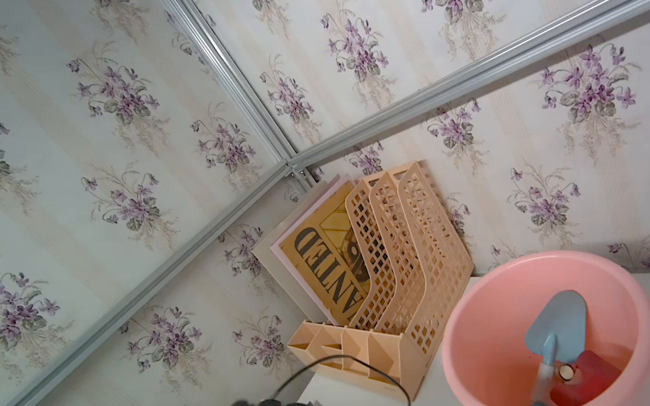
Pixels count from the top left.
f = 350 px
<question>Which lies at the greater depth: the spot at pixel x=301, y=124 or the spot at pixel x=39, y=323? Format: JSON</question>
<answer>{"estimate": "spot at pixel x=301, y=124"}</answer>
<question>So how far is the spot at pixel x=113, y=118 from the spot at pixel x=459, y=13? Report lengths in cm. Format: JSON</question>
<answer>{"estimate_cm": 64}</answer>
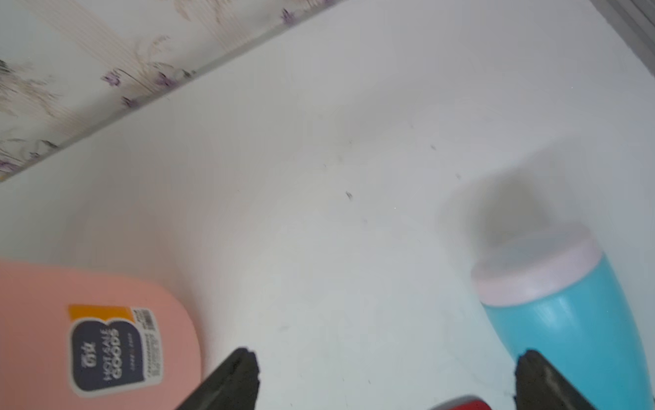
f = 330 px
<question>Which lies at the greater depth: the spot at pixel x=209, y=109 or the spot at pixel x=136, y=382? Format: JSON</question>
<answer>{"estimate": "spot at pixel x=209, y=109"}</answer>
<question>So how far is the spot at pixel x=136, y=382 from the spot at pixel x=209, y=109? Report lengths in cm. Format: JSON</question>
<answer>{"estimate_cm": 26}</answer>
